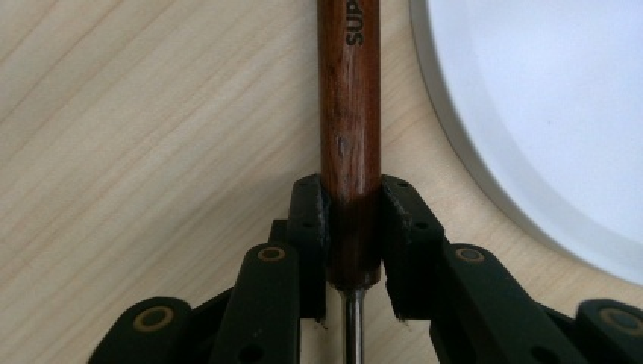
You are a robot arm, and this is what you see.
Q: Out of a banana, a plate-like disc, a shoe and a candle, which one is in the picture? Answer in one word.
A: Disc
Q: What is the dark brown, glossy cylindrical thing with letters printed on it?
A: A wooden handle
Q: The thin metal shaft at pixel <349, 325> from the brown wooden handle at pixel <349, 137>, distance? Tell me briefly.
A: approx 49 millimetres
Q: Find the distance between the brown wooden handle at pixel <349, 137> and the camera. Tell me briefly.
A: 82 millimetres or so.
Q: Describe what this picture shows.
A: A black gripper holds a dark brown wooden handle with a thin metal shaft above a light wood-grain surface, next to a round white plate-like object.
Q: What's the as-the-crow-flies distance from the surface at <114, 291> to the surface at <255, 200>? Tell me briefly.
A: Roughly 59 millimetres.
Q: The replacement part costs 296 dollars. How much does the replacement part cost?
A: 296 dollars
